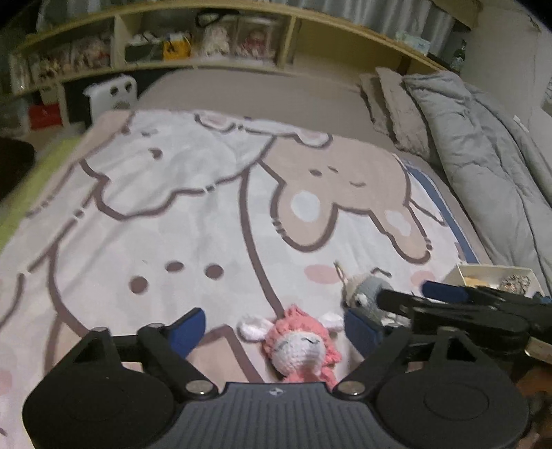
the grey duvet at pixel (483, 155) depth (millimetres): 527
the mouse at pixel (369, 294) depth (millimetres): 253
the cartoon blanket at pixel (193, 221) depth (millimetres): 308
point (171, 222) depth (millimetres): 297
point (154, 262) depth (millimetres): 258
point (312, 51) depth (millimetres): 955
